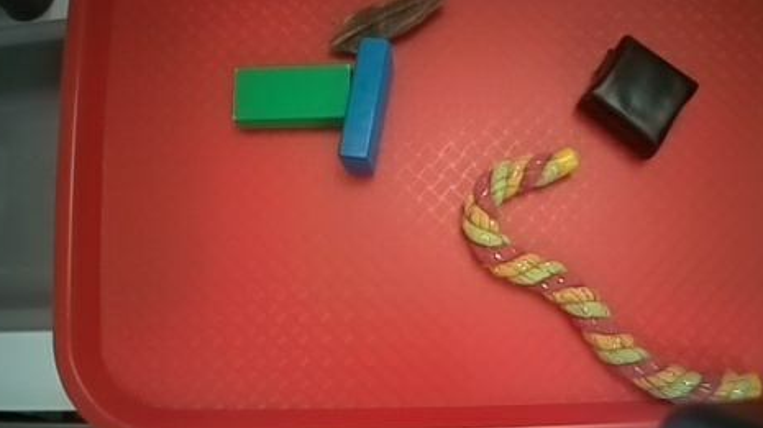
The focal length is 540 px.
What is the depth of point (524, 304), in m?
0.28
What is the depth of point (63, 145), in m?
0.26
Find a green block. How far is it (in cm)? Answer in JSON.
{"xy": [291, 94], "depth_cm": 27.3}
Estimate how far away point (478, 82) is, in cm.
28.7
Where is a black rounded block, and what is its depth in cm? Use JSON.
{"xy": [639, 94], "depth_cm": 26.6}
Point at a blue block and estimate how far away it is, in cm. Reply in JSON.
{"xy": [365, 105], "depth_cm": 25.7}
